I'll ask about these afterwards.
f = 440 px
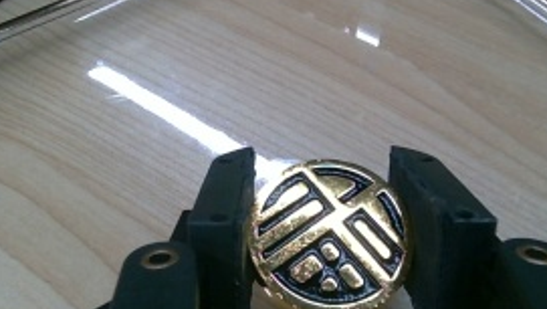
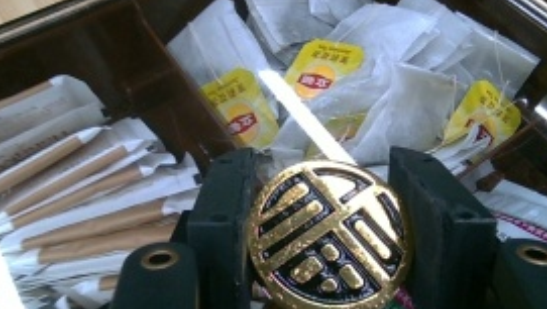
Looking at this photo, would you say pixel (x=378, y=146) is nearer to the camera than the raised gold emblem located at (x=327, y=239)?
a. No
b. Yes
a
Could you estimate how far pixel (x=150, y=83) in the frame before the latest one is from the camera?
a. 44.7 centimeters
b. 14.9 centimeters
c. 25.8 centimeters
b
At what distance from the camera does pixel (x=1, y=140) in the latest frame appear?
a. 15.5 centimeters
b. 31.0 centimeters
a
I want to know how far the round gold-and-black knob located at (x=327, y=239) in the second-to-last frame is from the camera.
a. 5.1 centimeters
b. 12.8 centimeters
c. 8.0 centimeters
c
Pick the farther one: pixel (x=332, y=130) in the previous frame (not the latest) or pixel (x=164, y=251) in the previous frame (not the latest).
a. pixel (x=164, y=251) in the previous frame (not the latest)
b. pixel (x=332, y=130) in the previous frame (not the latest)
b
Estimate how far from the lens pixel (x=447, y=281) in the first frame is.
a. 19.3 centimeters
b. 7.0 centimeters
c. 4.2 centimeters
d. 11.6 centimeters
b
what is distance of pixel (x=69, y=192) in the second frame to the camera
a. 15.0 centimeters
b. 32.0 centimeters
a
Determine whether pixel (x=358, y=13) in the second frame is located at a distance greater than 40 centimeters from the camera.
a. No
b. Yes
a
